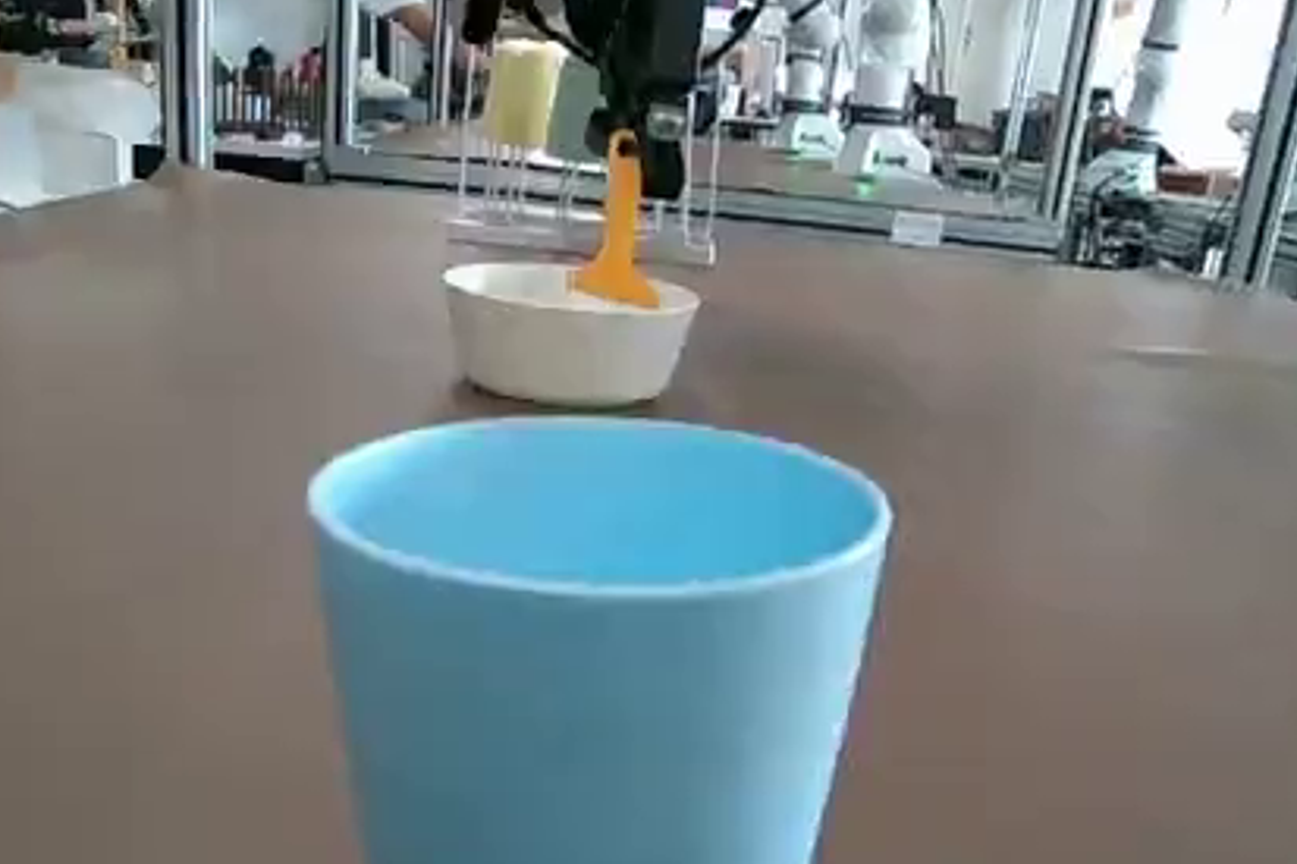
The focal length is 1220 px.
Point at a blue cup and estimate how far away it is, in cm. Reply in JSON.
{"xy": [595, 765], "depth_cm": 13.5}
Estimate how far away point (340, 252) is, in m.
0.880
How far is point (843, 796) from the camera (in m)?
0.258
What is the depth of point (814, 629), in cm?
14.0
